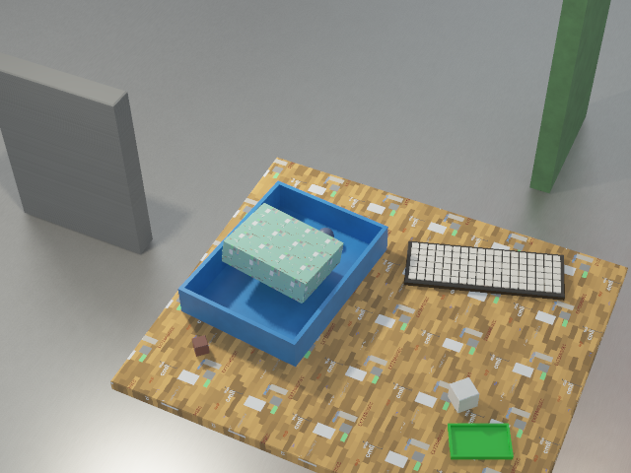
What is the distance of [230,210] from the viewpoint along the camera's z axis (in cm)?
375.9

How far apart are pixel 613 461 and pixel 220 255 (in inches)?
52.30

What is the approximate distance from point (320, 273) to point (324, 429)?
356mm

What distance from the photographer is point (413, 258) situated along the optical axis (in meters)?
2.513

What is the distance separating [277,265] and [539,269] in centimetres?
60.3

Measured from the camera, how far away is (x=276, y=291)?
246.7 cm

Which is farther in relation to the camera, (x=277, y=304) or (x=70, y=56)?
(x=70, y=56)

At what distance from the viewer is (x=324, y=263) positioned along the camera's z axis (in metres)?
2.386

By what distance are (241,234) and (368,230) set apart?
308mm

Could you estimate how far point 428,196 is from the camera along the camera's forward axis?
3.795 metres

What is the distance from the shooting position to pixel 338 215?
255.8 cm

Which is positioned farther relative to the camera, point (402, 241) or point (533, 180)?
point (533, 180)

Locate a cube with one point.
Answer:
[463,395]

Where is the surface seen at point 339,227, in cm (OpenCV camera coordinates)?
(5.7, -2.2, 258.5)

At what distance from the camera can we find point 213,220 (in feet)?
12.227

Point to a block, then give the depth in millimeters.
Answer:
[200,345], 2328 millimeters

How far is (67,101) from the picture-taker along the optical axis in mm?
3243

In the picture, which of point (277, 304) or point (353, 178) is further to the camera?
point (353, 178)

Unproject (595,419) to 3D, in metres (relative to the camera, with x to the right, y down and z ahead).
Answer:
(0.803, 0.526, 3.150)
